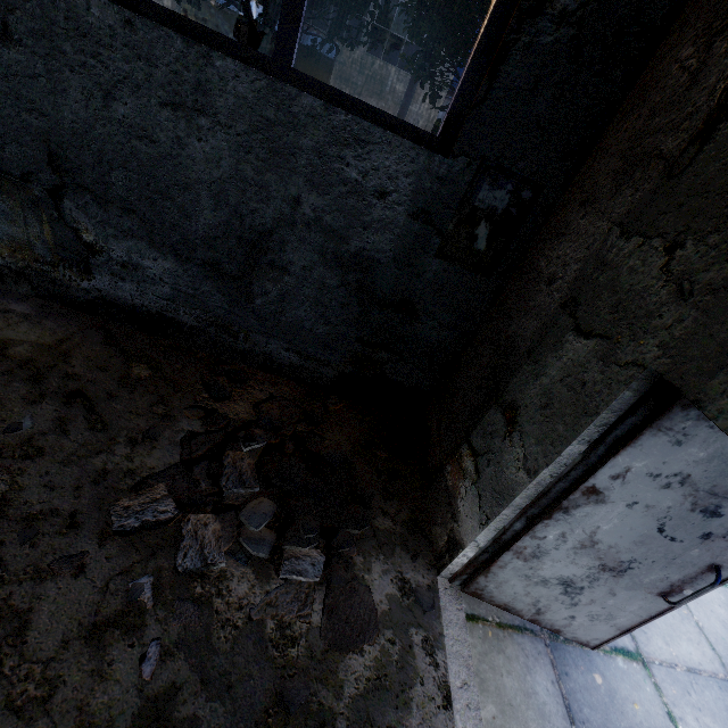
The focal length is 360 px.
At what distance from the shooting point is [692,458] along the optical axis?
6.28 ft

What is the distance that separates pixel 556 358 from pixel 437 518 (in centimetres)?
173

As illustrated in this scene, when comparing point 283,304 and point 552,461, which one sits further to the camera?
point 283,304

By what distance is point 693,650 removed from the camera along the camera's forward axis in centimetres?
339

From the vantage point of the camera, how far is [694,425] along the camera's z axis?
1.82m

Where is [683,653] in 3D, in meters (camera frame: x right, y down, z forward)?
(2.91, 2.64, 3.32)

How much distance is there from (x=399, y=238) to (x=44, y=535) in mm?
3266

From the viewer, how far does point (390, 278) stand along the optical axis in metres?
3.43

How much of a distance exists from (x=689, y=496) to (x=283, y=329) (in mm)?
3363

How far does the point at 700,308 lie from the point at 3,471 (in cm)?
402

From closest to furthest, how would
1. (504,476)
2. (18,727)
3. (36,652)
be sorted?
1. (18,727)
2. (36,652)
3. (504,476)

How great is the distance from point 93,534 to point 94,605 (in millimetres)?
431

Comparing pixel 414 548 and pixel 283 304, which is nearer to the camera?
pixel 414 548

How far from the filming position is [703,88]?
1999mm

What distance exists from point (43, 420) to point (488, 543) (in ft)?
11.2

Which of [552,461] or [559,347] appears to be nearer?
[552,461]

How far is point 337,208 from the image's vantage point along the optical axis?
312 centimetres

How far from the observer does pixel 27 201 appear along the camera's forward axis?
10.5ft

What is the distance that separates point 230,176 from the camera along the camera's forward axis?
9.89 ft

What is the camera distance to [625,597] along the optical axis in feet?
8.32

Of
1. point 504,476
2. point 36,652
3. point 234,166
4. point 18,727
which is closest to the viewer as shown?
point 18,727

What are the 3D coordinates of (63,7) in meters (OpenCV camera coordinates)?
(-2.05, -2.43, 2.48)

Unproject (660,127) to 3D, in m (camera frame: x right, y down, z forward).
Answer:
(1.80, -1.43, 2.21)
